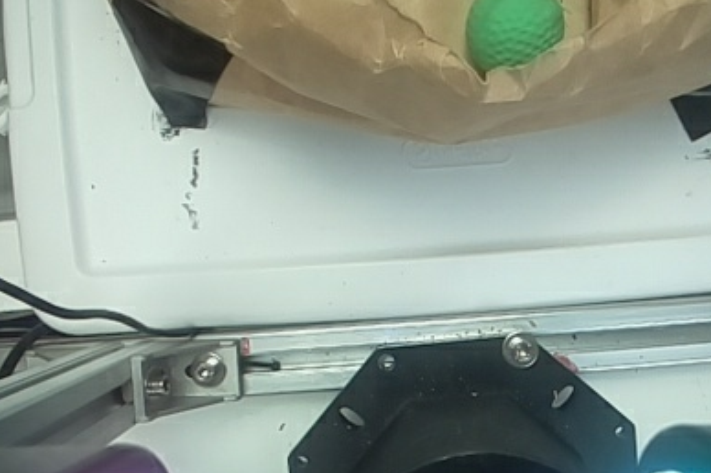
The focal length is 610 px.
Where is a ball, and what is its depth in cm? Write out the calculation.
Location: (515, 21)
Edge pixels: (467, 30), (562, 13)
Span in the image = sqrt((562 - 467)^2 + (30 - 13)^2) = 97 px
Actual span ≈ 4.3 cm
Depth = focal length * actual span / span in the image = 610 * 4.3 / 97 = 27.0 cm
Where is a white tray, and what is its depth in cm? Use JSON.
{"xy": [471, 226], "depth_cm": 28.5}
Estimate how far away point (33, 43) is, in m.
0.295
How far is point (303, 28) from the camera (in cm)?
16.0
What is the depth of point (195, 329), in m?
0.293
